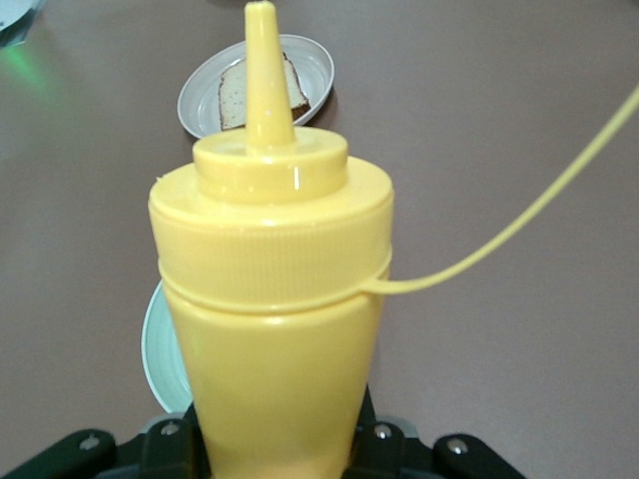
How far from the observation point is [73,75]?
2.189ft

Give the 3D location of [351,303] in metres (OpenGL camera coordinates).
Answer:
(0.007, -0.014, -0.090)

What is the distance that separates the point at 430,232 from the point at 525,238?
79mm

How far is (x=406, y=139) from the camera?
0.447 m

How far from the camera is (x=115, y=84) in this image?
0.625 metres

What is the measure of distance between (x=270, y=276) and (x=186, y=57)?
63.9 centimetres

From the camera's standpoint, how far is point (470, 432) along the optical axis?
0.289m

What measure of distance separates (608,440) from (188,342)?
0.299 m

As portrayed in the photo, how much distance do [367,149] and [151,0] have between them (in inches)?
22.56

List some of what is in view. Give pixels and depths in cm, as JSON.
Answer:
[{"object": "yellow squeeze bottle", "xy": [271, 309], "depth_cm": 8.5}, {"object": "slice", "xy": [234, 95], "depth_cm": 52.3}, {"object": "plate", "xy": [201, 102], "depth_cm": 53.5}]

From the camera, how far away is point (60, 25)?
2.549ft

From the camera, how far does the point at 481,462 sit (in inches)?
3.98

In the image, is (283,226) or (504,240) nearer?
(283,226)

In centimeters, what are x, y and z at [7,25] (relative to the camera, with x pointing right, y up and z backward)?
(-58.7, 40.2, -78.6)

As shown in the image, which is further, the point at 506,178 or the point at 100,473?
the point at 506,178

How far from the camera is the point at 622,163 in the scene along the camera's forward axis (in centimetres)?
37.9

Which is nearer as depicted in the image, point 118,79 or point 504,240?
point 504,240

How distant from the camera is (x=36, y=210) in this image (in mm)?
509
